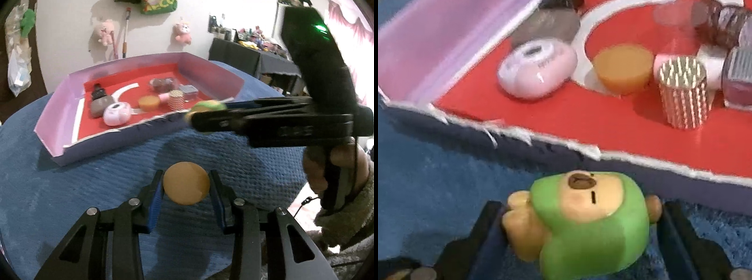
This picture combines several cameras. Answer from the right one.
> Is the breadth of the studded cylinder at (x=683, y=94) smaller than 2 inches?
yes
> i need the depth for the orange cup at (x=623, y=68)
8 inches
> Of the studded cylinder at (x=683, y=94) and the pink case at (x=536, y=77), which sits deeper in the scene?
the pink case
